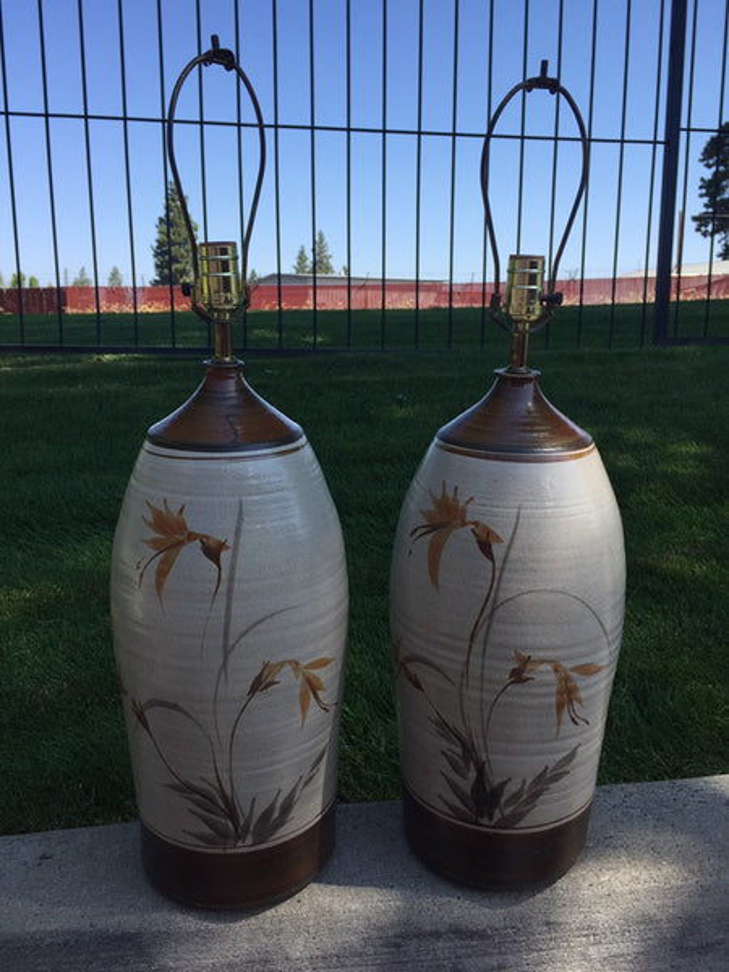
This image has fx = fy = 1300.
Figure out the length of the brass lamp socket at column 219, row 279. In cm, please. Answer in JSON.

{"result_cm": 6.3}

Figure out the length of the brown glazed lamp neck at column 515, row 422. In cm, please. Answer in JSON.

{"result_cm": 12.4}

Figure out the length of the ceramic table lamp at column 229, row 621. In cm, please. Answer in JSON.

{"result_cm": 71.5}

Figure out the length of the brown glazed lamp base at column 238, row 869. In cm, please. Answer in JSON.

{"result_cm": 15.8}

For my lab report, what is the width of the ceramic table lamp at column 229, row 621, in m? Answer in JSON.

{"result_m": 0.188}

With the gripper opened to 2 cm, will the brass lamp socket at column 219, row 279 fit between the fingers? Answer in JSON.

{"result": false}

